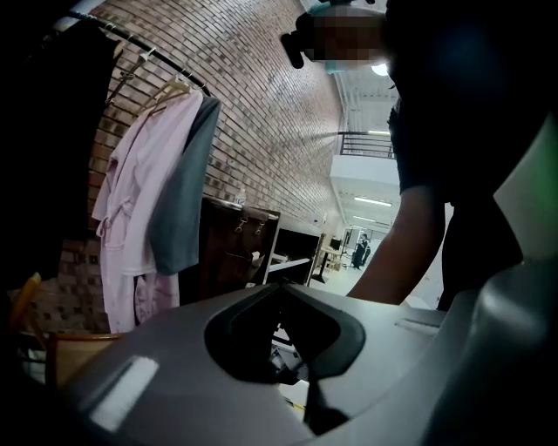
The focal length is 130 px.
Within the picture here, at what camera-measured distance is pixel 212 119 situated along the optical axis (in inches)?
11.28

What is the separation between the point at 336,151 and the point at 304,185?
7.335ft

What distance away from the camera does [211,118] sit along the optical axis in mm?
284

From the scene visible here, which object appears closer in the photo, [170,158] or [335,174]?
[170,158]

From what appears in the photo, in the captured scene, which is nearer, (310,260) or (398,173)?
(310,260)

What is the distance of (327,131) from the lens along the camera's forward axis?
2377 millimetres

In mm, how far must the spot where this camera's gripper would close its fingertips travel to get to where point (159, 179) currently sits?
326

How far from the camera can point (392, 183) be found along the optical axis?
228.7 cm

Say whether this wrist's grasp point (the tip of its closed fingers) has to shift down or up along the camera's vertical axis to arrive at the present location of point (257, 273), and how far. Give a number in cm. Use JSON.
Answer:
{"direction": "down", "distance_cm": 20.3}

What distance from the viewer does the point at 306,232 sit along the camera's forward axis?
0.94 metres

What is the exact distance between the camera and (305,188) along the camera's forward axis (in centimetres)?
200.6

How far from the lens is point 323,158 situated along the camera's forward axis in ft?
8.05

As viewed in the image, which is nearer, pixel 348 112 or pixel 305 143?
pixel 305 143

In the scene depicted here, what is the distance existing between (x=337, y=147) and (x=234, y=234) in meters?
3.88

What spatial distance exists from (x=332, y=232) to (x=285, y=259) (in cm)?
452.4

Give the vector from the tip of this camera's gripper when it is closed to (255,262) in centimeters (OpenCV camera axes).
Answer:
(-10.3, 11.6, 41.8)

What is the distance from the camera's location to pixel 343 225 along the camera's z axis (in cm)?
566.8

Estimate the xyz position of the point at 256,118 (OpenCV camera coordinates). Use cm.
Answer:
(-18.1, -85.8, 91.1)

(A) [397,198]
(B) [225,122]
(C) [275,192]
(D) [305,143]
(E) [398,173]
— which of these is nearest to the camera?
(B) [225,122]

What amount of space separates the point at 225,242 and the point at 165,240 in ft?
0.77

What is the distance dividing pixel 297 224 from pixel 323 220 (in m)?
2.81

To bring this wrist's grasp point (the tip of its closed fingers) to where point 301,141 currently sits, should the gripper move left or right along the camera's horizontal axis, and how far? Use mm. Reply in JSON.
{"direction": "right", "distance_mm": 290}

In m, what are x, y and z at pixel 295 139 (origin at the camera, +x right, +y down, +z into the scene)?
(0.199, -1.008, 1.452)

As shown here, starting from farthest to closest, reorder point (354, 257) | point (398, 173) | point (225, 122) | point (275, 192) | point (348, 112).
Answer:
point (354, 257), point (348, 112), point (398, 173), point (275, 192), point (225, 122)

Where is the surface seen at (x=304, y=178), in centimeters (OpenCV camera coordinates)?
(38.8, -66.0, 189.9)

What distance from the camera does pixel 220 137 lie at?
0.72 m

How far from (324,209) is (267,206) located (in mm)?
2375
